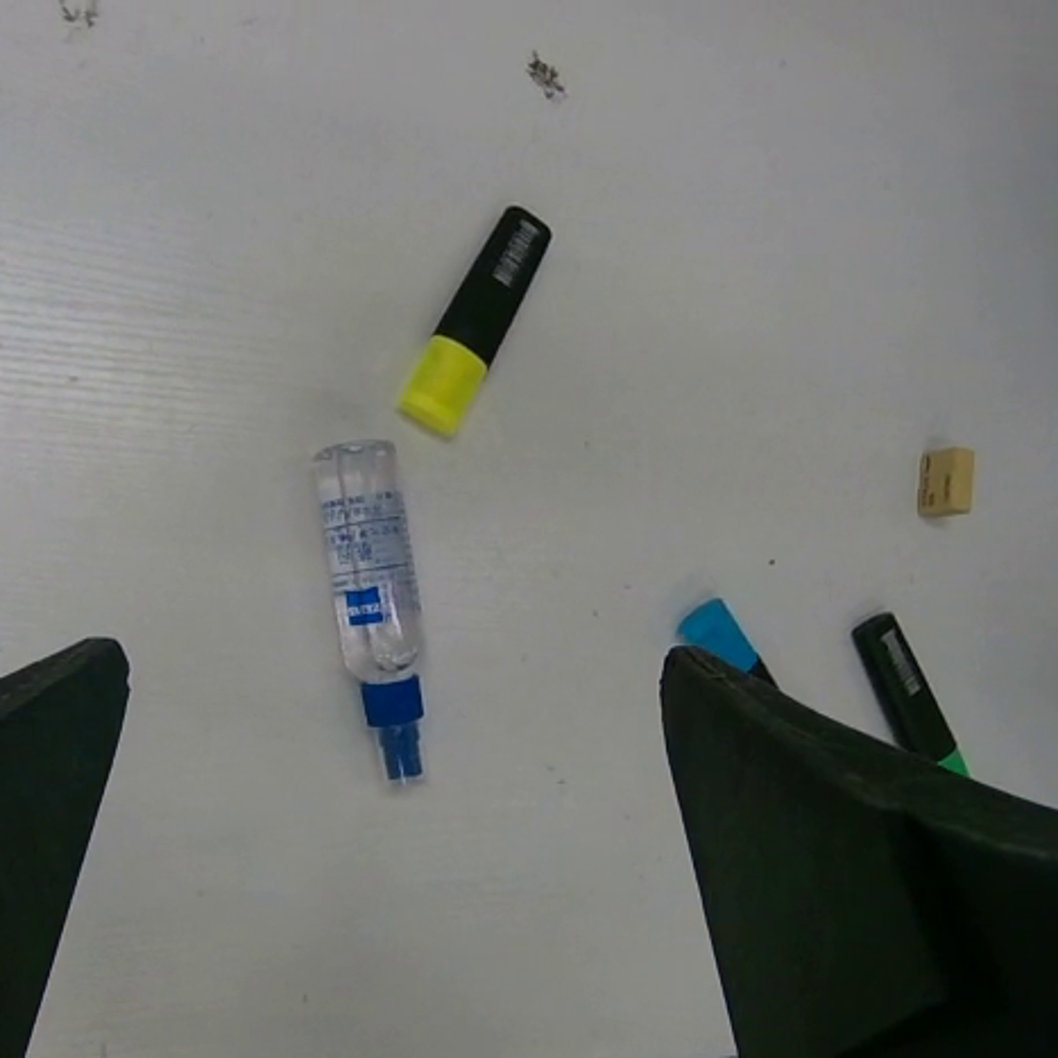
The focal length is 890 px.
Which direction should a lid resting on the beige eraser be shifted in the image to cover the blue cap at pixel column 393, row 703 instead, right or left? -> left
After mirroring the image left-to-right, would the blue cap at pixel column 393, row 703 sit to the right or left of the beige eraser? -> right
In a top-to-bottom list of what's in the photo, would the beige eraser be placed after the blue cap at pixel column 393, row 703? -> no
